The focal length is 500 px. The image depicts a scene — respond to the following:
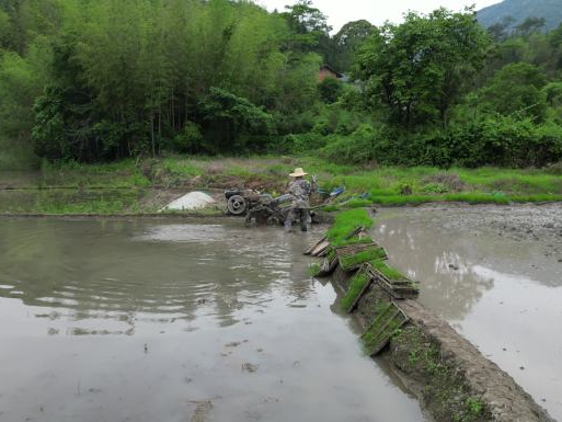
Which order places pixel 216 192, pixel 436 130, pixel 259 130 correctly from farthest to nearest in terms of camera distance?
pixel 259 130 → pixel 436 130 → pixel 216 192

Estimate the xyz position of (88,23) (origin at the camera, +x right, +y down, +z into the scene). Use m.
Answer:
(-7.67, -7.45, 19.67)

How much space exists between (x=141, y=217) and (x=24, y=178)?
12400mm

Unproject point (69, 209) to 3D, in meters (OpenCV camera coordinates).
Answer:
(-6.07, -0.03, 14.19)

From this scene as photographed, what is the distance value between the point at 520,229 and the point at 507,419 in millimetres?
7626

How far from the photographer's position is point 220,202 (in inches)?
577

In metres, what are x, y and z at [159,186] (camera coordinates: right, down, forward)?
(-4.42, -0.88, 18.02)

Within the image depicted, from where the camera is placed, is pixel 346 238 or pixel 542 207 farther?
pixel 542 207

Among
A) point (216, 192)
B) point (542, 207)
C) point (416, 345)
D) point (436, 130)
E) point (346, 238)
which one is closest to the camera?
point (416, 345)

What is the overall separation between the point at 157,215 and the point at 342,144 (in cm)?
1041

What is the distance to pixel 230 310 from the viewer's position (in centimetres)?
618

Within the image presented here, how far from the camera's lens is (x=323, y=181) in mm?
16041

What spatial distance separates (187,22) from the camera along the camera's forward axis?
69.3ft

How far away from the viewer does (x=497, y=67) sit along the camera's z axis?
4196 centimetres

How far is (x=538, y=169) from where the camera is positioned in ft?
57.4

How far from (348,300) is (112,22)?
17.1m

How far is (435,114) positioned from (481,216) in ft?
30.5

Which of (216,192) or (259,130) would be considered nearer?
(216,192)

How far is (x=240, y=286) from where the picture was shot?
7151 mm

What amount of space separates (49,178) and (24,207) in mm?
7166

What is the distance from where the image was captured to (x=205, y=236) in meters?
10.7

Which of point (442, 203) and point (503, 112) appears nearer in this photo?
point (442, 203)

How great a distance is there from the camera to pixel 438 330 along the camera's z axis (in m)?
4.63
